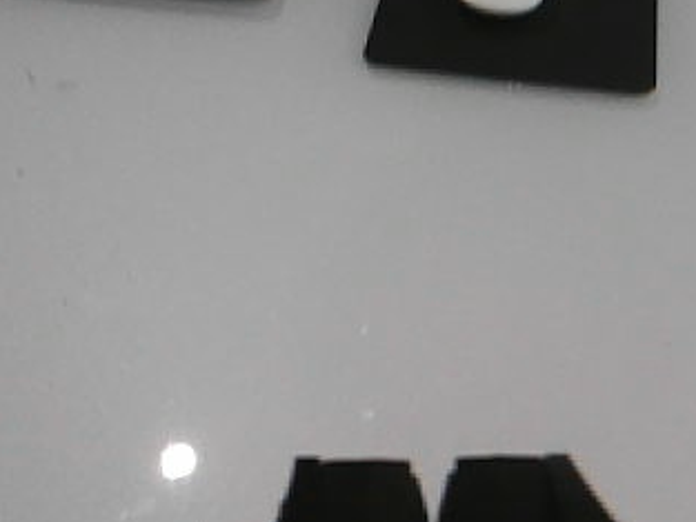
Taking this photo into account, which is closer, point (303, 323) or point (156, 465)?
point (156, 465)

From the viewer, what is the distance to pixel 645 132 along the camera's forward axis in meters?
0.572

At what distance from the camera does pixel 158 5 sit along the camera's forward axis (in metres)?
0.654

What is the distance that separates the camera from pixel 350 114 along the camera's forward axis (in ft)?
1.920

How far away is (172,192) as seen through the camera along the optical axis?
0.546m

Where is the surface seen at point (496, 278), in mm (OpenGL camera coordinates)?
(69, -8, -503)

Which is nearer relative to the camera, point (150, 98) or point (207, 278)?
point (207, 278)

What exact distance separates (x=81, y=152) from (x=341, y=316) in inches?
6.82

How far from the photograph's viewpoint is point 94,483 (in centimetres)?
43.6

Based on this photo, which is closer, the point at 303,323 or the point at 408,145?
the point at 303,323

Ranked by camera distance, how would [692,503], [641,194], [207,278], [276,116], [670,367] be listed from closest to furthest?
[692,503] < [670,367] < [207,278] < [641,194] < [276,116]

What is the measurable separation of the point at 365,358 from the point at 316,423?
39mm

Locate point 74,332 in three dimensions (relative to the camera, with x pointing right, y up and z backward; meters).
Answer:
(-0.119, -0.031, -0.488)

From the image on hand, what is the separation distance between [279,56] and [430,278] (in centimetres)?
18.6

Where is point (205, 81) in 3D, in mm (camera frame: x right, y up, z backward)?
(-78, 99, -606)

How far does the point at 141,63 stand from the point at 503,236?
234mm

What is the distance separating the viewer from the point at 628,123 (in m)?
0.578

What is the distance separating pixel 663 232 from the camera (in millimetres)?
522

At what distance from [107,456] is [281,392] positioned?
73 millimetres

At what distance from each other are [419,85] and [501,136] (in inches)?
2.39

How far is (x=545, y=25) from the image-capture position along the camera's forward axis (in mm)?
634

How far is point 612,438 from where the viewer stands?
44.3 centimetres

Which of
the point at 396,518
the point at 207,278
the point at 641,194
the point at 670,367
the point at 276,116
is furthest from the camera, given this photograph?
the point at 276,116
